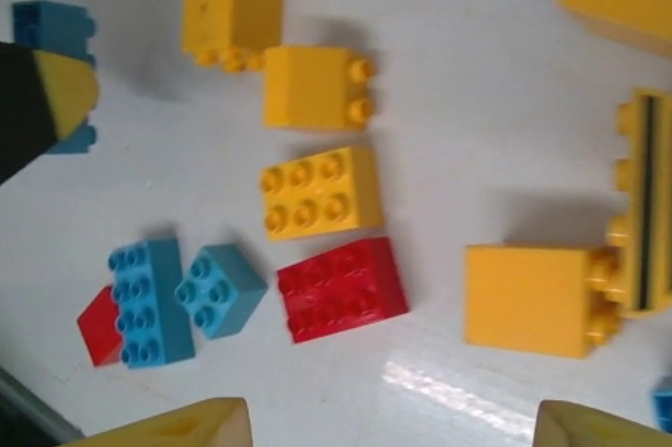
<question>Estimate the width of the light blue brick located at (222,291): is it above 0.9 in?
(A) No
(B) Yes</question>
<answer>(B) Yes</answer>
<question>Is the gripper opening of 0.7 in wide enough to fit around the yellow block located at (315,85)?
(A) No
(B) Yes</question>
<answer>(A) No</answer>
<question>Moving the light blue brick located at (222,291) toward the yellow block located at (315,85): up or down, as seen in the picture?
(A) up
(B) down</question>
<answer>(A) up</answer>
